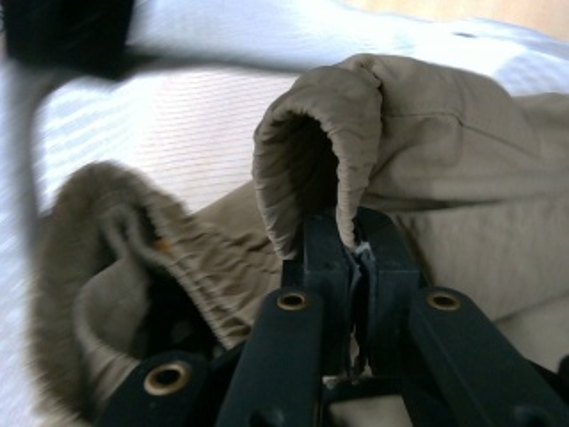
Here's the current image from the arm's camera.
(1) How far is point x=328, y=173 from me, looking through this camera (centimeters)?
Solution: 11.6 cm
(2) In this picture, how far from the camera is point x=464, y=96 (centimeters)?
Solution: 12.1 cm
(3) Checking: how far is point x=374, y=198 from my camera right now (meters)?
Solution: 0.130 m
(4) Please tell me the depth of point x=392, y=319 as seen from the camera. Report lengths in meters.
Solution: 0.076 m
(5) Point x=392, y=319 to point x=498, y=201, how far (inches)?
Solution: 3.1 in
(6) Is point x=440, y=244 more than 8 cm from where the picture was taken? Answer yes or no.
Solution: yes
